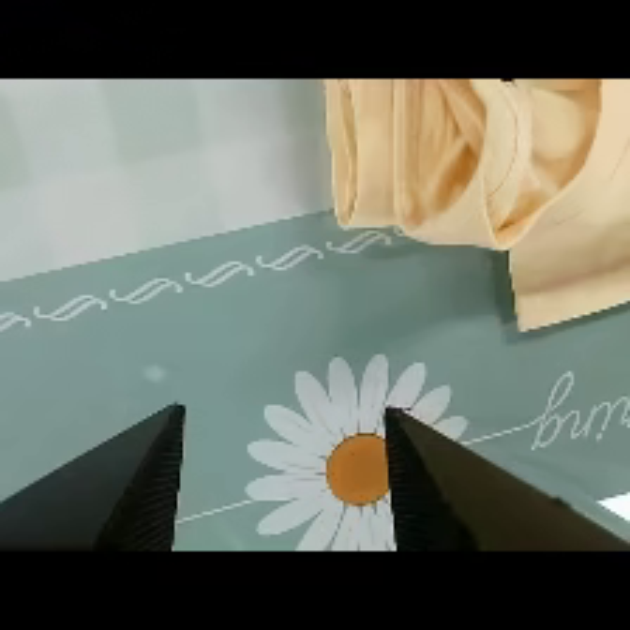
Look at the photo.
**What is the distance between the camera and point x=516, y=223?**
28.6 cm

**Along the viewing direction, how far away is point x=310, y=499?**
33.8 cm

**Find the depth of point x=229, y=409.**
32.6 cm

**Please tell me the depth of point x=532, y=386 as seen from the camera.**
35.5 cm

**please estimate depth for point x=192, y=372**
32.1 cm

